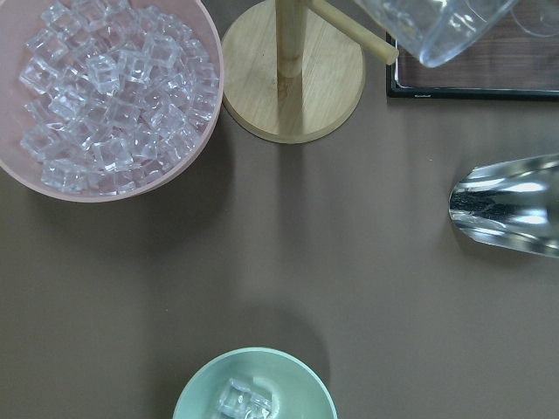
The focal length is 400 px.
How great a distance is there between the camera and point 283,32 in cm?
32.2

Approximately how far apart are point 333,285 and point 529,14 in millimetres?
346

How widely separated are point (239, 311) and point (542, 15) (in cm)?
43.4

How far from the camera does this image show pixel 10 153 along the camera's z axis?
1.058 ft

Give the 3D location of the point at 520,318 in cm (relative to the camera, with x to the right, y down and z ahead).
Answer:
(23.5, 10.8, 39.5)

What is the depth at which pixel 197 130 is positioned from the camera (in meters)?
0.33

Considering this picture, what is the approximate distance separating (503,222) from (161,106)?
33.2cm

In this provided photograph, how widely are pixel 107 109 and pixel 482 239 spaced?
0.37m

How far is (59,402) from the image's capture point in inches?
15.08

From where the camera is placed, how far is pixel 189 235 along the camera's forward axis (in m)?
0.40

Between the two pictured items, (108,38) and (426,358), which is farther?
(426,358)

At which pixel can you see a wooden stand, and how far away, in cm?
(292,97), 40.1 cm

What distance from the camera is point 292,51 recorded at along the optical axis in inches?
13.80

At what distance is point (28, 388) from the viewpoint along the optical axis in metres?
0.38

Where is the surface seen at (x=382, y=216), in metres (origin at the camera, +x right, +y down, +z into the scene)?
(0.101, 0.008, 0.403)

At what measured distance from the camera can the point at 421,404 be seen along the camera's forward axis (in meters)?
0.39

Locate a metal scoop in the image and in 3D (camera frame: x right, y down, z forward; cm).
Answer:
[512,205], at (21.8, -0.2, 37.9)

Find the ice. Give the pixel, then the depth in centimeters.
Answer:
(242, 401), 36.9 centimeters

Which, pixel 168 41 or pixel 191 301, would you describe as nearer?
pixel 168 41

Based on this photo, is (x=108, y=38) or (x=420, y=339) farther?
(x=420, y=339)
